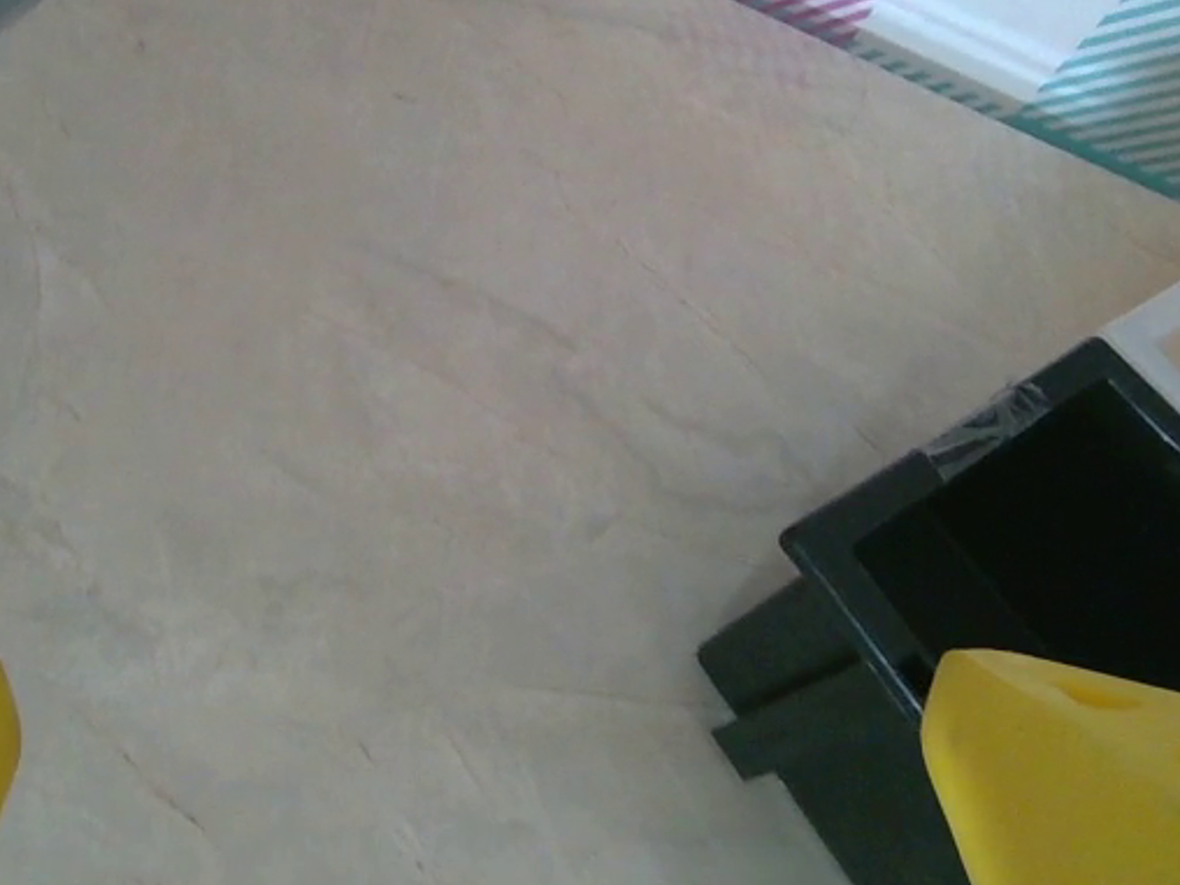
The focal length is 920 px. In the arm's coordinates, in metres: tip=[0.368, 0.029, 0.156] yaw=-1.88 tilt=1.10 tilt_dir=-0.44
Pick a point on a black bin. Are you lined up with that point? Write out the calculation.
Black bin: pixel (1034, 563)
Where the gripper would land if lowered vertically: (324, 871)
Offset right in the image ≈ 0.194 m
Offset up in the image ≈ 0.078 m
Image right, in the arm's axes = (cos(yaw), sin(yaw)) = (cos(-1.88), sin(-1.88)) = (-0.304, -0.953)
Image up, in the arm's axes = (-sin(yaw), cos(yaw)) = (0.953, -0.304)
Move = offset right × image right + offset up × image up = 0.194 × (-0.304, -0.953) + 0.078 × (0.953, -0.304) = (0.015, -0.209) m
Target = tip + move = (0.368, 0.029) + (0.015, -0.209) = (0.383, -0.180) m
Length of the move = √(0.015² + (-0.209)²) = 0.210 m
Lined up (within 0.02 m)? 0.210 ≥ 0.02, so no
